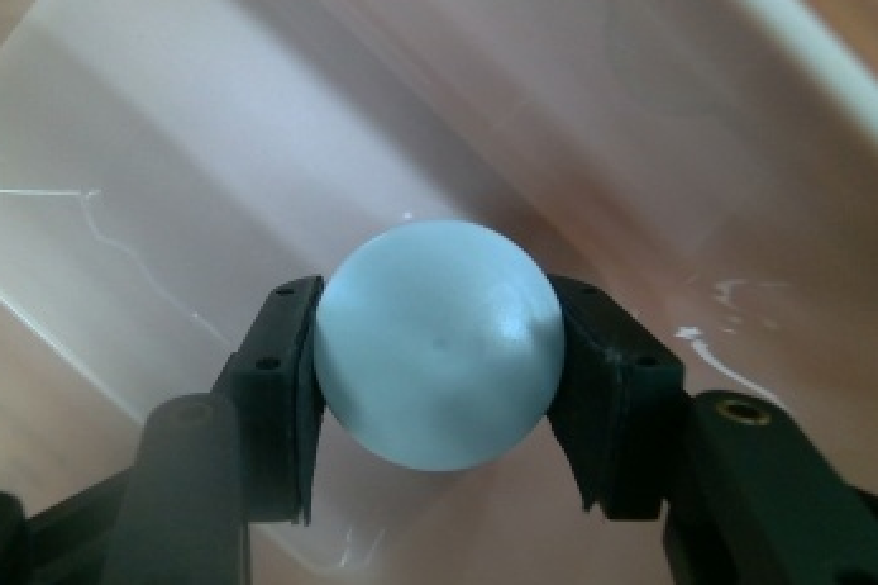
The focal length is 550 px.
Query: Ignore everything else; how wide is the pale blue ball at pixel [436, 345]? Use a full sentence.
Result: The span of the pale blue ball at pixel [436, 345] from edge to edge is 0.040 m.
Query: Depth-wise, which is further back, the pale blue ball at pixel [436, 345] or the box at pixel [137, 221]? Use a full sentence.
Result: Comparing the box at pixel [137, 221] and the pale blue ball at pixel [436, 345], the more distant object is the box.
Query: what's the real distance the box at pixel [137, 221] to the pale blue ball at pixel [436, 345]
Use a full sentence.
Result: Measured in 3D, the distance from the box at pixel [137, 221] to the pale blue ball at pixel [436, 345] is 0.130 m.
